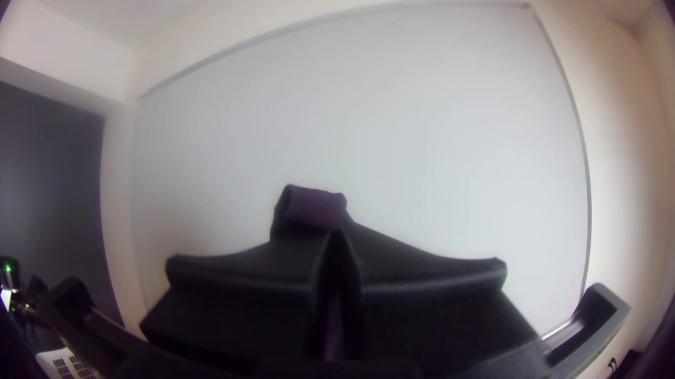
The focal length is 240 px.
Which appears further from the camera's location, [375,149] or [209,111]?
[209,111]

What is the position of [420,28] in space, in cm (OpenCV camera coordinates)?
(24.6, -39.6, 61.2)

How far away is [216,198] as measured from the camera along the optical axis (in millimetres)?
703

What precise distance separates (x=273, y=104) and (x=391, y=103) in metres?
0.342

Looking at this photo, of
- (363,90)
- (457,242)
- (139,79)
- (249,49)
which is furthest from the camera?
(139,79)

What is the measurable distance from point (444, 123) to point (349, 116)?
0.252 meters

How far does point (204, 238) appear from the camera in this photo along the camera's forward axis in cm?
69.6

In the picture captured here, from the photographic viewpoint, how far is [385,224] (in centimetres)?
57.7

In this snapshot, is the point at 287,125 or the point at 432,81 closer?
the point at 432,81

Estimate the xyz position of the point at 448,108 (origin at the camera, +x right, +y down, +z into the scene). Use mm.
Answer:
(288, -137, 572)

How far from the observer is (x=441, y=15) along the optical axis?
1.973 ft

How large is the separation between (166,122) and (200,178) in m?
0.346

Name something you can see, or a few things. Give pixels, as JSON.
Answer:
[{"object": "t-shirt", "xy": [316, 208]}]

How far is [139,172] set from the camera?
845mm

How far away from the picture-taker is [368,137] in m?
0.612

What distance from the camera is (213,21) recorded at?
0.832m

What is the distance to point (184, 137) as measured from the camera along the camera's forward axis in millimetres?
778

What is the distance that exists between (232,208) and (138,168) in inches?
25.71
